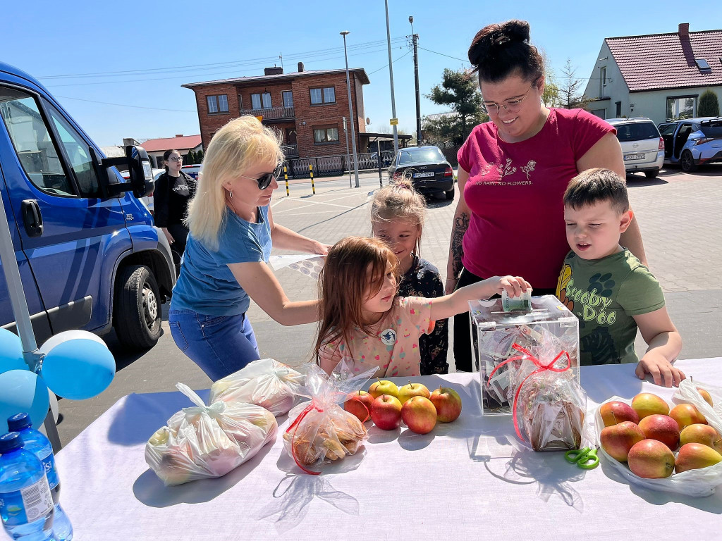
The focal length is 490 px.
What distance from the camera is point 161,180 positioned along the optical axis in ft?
22.6

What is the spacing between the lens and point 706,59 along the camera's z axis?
28.3m

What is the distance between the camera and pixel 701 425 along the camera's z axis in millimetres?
1299

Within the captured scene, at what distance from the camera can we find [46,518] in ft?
3.74

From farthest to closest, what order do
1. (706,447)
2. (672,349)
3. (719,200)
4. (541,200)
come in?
(719,200), (541,200), (672,349), (706,447)

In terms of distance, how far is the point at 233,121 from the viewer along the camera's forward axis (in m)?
2.20

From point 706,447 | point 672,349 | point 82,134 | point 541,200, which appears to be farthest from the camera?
point 82,134

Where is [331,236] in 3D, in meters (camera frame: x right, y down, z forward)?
(-0.64, -0.74, 10.60)

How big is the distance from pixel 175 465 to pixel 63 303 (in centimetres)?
292

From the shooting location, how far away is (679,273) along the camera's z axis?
610 cm

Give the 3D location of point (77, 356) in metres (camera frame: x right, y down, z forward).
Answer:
(-0.93, 0.28, 1.59)

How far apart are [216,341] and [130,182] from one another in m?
2.51

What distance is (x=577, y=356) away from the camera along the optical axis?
1.53 m

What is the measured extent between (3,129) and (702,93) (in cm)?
3314

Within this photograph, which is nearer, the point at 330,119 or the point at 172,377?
the point at 172,377

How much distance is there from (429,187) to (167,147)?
4819 cm

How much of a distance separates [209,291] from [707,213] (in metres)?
10.6

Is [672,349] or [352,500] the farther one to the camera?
[672,349]

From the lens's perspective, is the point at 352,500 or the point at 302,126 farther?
the point at 302,126

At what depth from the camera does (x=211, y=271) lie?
2.20m

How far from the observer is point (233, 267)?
6.73 feet

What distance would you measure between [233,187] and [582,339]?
5.29ft

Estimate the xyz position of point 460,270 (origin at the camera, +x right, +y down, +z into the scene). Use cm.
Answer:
(57, 0, 278)
